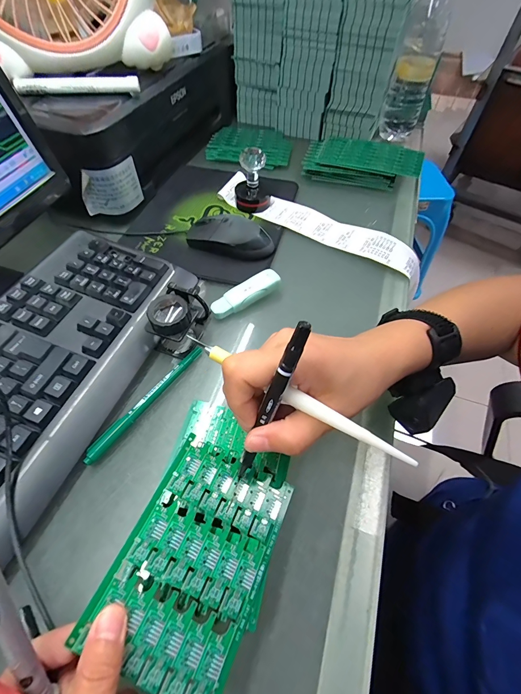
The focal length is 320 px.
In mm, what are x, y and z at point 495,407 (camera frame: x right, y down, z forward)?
(370, 95, 504)

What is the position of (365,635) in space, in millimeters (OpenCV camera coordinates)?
(71, 195, 215)

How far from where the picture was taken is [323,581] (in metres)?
0.230

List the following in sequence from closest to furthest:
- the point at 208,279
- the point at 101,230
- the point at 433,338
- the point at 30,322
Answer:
the point at 433,338
the point at 30,322
the point at 208,279
the point at 101,230

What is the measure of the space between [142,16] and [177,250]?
29.1 centimetres

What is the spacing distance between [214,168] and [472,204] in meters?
1.271

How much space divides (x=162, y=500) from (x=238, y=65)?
2.384 ft

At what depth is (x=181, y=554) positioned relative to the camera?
20.2 centimetres

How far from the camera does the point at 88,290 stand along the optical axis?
33.8cm

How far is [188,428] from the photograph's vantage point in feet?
0.859

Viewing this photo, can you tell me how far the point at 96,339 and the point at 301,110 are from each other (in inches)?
22.00

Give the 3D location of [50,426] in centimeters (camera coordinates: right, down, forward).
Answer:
(-17.5, 6.6, 26.6)

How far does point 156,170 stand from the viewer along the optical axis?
1.561 ft

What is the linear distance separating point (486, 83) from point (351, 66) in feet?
3.163

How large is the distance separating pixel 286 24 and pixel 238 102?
15.9cm

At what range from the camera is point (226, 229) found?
0.399 meters

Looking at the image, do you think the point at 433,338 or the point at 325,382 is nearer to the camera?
the point at 325,382

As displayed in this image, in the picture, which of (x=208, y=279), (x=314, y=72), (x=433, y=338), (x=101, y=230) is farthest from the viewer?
(x=314, y=72)

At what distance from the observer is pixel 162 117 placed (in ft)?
1.487

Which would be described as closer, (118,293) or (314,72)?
(118,293)

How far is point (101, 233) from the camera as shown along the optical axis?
0.439 metres

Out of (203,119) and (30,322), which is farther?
(203,119)

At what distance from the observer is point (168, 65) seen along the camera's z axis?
462 millimetres
